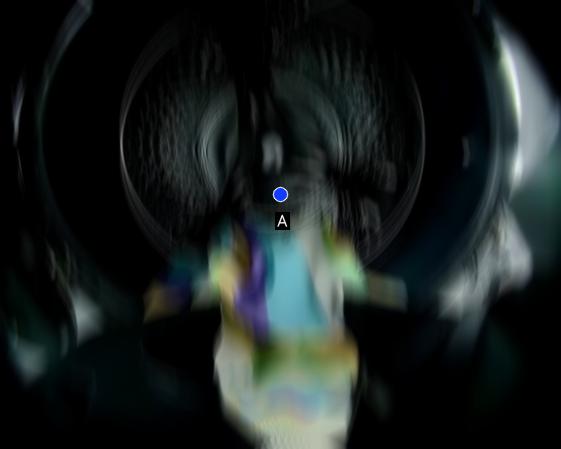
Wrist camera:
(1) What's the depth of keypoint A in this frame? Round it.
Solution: Approximately 48 cm.
